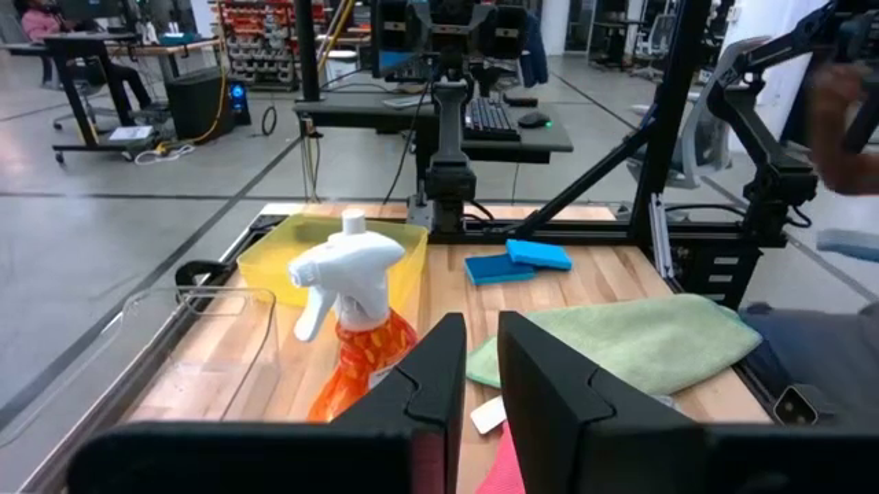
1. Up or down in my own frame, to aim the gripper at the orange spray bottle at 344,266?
In the gripper's own frame, pointing straight at the orange spray bottle at 344,266 requires the gripper to move down.
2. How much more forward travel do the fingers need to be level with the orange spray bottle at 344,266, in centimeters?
Around 16.2 centimeters to go.
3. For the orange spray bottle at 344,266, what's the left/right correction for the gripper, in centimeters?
7.3 centimeters left to line up with the orange spray bottle at 344,266.
